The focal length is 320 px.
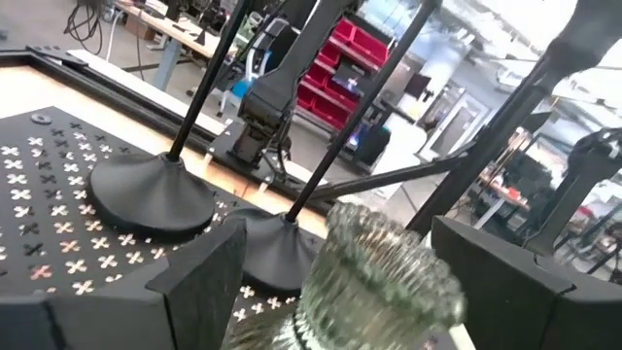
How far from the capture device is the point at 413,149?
3.736 meters

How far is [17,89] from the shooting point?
0.425 m

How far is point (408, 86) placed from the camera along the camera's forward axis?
3904 mm

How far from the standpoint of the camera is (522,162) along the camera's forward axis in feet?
13.066

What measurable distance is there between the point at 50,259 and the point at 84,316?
0.366 ft

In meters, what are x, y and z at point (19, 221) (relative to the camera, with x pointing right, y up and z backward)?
(-0.121, -0.018, -0.128)

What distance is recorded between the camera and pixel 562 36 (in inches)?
6.21

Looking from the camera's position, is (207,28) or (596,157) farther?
(207,28)

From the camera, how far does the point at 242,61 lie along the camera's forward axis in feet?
9.922

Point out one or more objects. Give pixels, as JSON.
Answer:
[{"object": "olive-green glass holder", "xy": [378, 277]}]

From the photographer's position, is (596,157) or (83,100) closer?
(83,100)

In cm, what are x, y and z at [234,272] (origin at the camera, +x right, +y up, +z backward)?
(-2.3, -2.8, -9.3)

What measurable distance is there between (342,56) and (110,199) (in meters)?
4.416

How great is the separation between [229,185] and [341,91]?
13.243 feet

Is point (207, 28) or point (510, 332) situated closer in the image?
point (510, 332)

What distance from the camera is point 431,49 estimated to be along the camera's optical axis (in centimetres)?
423.3

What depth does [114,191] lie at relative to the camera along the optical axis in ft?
0.528

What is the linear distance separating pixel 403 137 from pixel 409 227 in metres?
3.293
